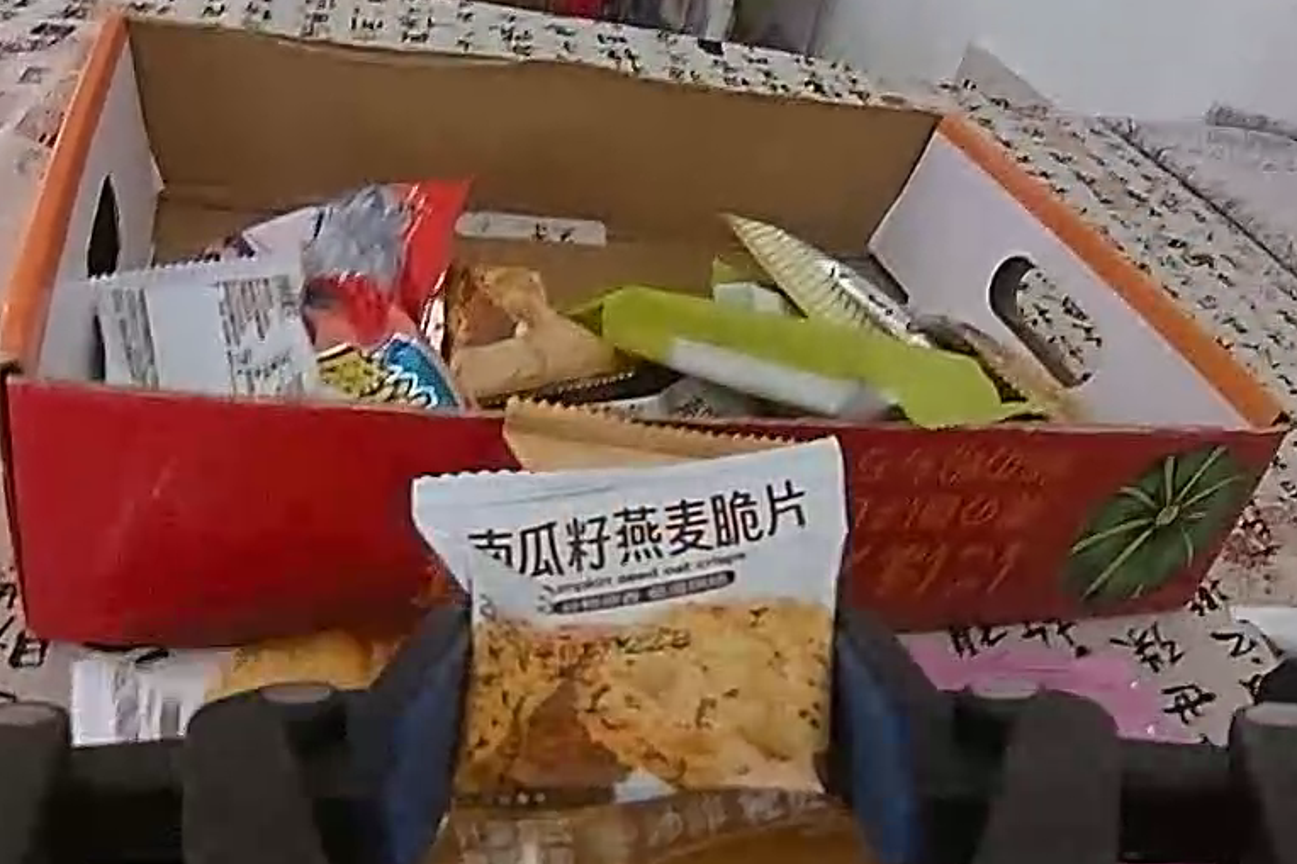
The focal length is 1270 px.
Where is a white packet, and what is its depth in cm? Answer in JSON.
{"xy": [651, 617], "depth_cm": 13.0}
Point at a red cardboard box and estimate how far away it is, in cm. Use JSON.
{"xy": [170, 516], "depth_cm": 23.9}
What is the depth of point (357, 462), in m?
0.242
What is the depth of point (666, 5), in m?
2.311
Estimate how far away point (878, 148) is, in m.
0.509
